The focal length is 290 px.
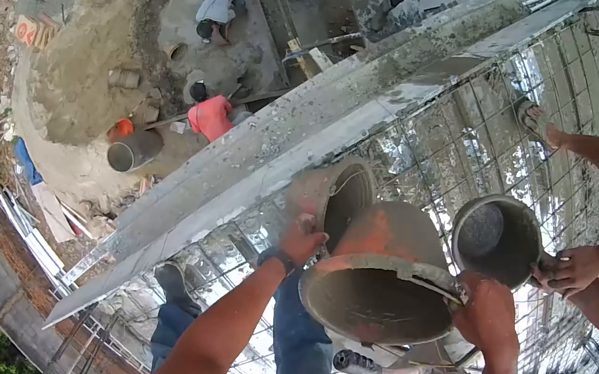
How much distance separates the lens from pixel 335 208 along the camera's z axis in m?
0.868

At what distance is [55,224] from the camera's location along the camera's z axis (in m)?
4.081

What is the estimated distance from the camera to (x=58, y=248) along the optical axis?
4.282 metres

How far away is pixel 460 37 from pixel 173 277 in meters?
1.523

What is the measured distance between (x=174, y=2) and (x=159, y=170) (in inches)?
97.74

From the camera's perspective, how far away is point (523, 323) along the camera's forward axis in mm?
1185

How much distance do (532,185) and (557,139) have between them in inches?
9.95

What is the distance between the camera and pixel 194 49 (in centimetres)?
341.1

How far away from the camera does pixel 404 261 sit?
36.2 cm

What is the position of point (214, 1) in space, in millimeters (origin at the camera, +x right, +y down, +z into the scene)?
(-928, -2093, 2694)

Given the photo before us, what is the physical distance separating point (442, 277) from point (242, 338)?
30.3 centimetres

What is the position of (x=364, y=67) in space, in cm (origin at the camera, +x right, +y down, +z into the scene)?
(26.6, -48.7, 110.4)

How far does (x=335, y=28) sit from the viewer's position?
370.4cm

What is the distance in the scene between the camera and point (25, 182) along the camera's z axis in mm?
3898

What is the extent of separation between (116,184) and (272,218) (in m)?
3.886

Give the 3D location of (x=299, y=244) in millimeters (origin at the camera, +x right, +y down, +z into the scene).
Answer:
(0, 108, 538)

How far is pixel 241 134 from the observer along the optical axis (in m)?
1.183
